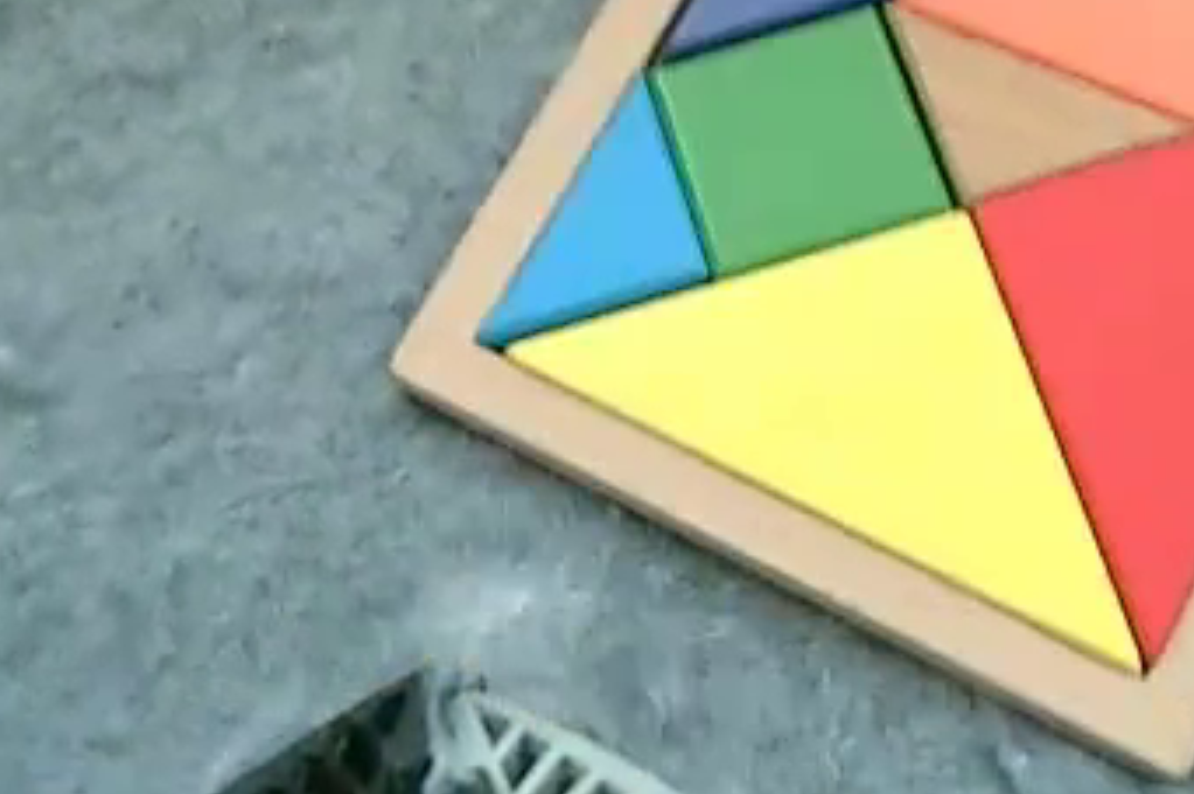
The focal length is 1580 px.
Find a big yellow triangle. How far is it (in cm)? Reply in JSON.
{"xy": [856, 403], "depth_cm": 21.8}
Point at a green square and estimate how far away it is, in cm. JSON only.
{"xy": [796, 138], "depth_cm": 23.0}
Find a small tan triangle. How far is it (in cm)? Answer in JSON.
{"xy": [1027, 110], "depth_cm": 22.6}
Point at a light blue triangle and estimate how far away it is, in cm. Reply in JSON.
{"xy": [611, 225], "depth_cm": 23.1}
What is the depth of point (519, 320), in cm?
23.0
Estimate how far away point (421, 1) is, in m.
0.254
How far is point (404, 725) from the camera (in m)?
0.127
